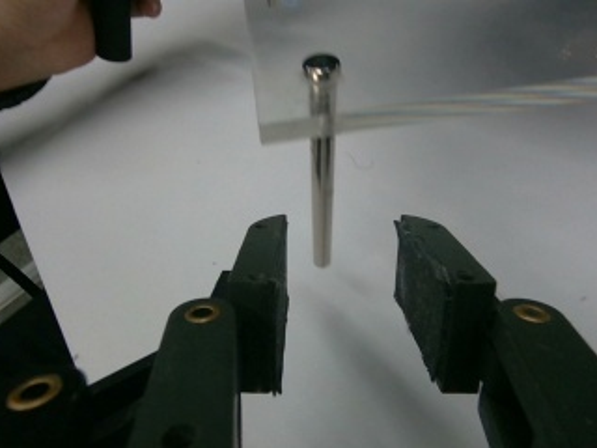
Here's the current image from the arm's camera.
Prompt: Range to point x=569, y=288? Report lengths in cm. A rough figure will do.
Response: Roughly 12 cm.

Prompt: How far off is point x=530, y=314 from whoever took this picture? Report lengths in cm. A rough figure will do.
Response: Roughly 7 cm.

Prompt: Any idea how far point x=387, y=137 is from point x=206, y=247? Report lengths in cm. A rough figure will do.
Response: Roughly 10 cm.

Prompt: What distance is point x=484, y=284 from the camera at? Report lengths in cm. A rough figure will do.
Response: Roughly 7 cm.

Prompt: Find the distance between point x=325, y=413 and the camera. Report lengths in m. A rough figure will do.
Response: Roughly 0.12 m.

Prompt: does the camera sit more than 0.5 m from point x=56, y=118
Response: No.

